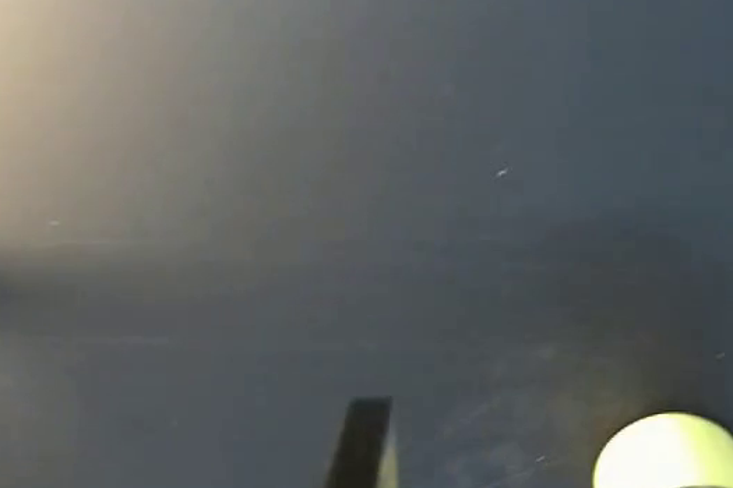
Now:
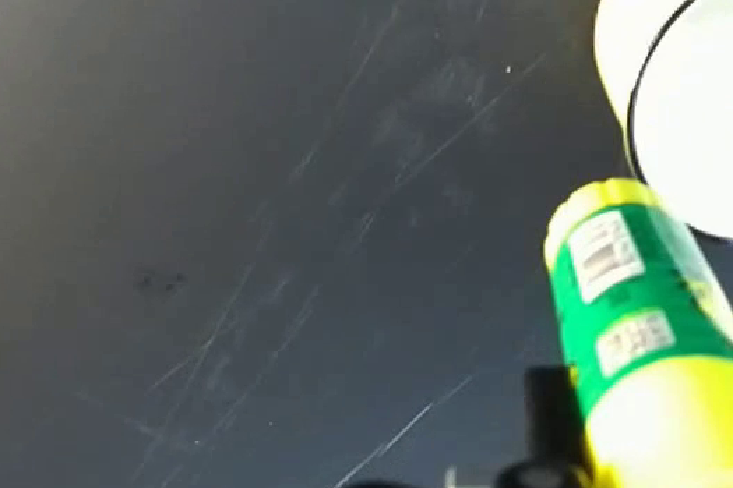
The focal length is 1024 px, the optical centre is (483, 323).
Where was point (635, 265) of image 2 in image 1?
out of view
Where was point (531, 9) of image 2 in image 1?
[566, 431]
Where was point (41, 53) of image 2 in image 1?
[262, 364]
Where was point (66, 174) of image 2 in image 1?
[241, 433]
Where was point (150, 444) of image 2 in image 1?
out of view
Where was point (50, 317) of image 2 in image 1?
out of view
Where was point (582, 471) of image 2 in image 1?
on the gripper
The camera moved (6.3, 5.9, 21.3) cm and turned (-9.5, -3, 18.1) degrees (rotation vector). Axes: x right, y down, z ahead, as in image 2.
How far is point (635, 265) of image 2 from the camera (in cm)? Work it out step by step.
In image 1: out of view, so can't triangulate
Depth ~ 17.3 cm
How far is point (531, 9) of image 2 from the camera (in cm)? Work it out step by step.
In image 1: (566, 431)
Lens distortion: small
Corrected for the turn = (566, 431) rotated by (9.5, 3, -18.1) degrees = (622, 224)
Disparity in y = 224 - 9 = 215 px
Pixels from centre = 224 - 323 = -99 px
Depth = (focal length * move down - pixels from centre * move ahead) / disparity = (1024 * 5.9 - (-99) * 21.3) / 215 = (6041.6 - (-2108.7)) / 215 = 8150.3 / 215 = 37.9 cm
